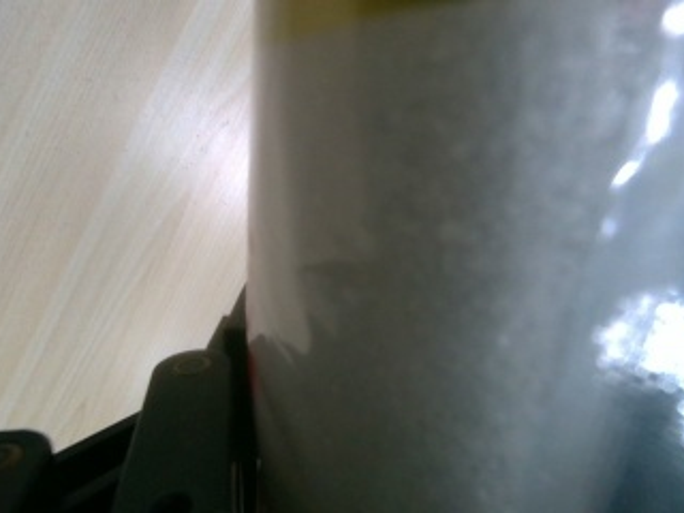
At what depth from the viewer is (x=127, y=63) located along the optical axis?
202mm

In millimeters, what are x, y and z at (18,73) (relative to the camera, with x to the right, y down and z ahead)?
(-114, -65, 163)

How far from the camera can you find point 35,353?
0.23m

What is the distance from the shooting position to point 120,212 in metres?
0.24

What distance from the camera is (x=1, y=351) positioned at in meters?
0.21

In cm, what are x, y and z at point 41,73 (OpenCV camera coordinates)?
(-11.1, -6.8, 17.0)

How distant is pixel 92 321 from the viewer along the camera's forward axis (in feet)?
0.85

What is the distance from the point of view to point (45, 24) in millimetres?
164

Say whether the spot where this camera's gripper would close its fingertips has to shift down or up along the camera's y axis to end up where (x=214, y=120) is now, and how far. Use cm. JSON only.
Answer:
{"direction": "up", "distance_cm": 8.8}

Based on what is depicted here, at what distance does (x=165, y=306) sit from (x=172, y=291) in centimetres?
1.2

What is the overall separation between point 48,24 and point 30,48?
0.01m

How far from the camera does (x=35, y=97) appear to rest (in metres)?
0.17

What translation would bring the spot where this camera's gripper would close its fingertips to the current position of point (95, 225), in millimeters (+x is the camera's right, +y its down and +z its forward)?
(-130, -22, 116)

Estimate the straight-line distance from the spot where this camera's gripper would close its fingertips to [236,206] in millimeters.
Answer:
255

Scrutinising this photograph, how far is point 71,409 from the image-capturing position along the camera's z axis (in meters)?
0.28

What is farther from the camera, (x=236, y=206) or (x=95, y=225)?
(x=236, y=206)

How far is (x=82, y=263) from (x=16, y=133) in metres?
0.08

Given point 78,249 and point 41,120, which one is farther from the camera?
point 78,249

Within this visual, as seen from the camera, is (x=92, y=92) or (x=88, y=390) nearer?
(x=92, y=92)

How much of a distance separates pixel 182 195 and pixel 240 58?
88 mm

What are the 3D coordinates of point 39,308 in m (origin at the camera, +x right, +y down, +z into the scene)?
(-0.145, 0.025, 0.221)

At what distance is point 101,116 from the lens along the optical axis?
7.96 inches

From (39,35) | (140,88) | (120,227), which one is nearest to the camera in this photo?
(39,35)

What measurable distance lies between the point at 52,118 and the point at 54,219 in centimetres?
4.6

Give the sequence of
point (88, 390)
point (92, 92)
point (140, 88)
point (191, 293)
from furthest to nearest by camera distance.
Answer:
point (191, 293)
point (88, 390)
point (140, 88)
point (92, 92)

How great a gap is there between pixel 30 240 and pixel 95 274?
0.05 m
